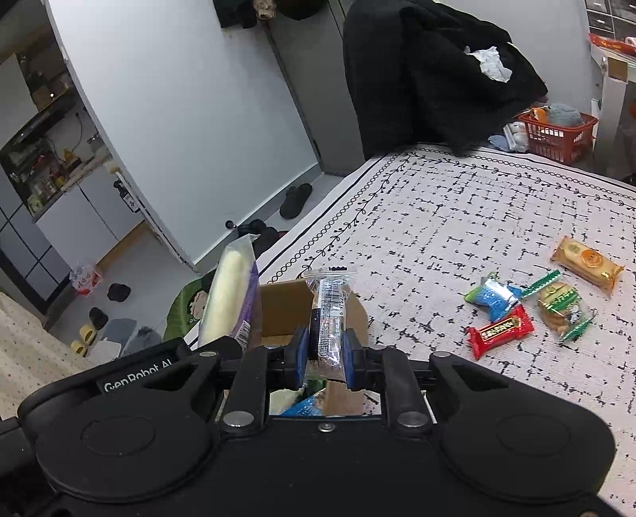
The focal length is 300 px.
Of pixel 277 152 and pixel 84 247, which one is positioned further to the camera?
pixel 84 247

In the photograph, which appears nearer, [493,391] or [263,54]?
[493,391]

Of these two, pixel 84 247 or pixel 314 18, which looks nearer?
pixel 314 18

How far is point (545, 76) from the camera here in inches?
21.60

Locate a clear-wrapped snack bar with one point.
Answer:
(329, 313)

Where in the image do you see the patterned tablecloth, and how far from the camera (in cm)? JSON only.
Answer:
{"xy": [456, 222], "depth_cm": 39.4}

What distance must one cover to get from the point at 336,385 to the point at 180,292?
4.226 feet

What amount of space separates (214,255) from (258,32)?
3.739ft

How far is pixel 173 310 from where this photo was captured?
1.215 metres

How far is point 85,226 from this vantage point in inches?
67.85

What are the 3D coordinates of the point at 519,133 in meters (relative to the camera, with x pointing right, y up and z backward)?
(0.396, 0.265, -0.473)

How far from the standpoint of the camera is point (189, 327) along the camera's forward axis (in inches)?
43.34

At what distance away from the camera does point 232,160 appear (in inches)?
50.65

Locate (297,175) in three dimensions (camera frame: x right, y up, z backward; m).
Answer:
(-0.160, 0.476, -1.579)

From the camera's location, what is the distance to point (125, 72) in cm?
79.4

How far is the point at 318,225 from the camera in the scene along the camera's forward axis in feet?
1.650

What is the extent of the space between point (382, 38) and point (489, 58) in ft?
0.851

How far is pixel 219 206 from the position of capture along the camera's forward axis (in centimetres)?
132.0

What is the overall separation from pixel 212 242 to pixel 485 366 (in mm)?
1322
